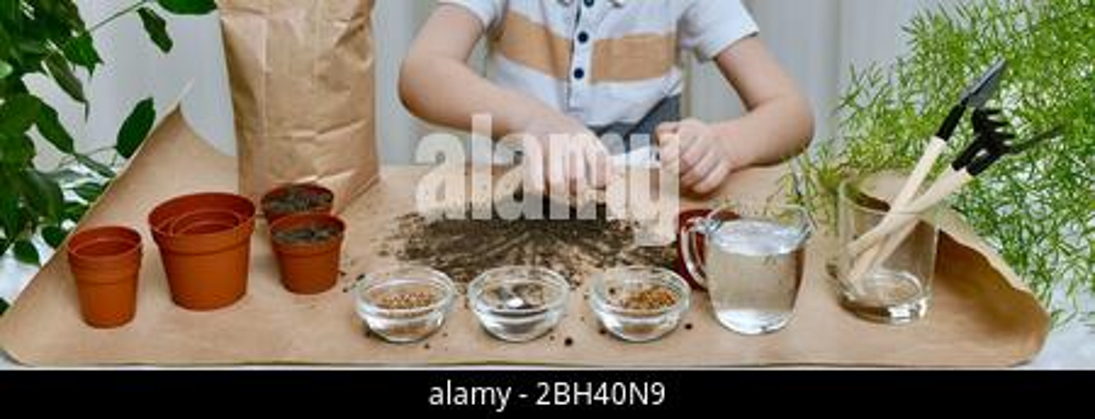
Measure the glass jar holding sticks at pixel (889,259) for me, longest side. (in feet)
0.4
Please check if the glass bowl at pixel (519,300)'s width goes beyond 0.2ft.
yes
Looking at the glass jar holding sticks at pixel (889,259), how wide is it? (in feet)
0.3
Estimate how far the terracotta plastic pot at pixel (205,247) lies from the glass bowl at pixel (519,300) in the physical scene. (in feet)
1.0
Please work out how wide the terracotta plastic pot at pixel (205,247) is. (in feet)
0.4
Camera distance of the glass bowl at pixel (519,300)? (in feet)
5.6
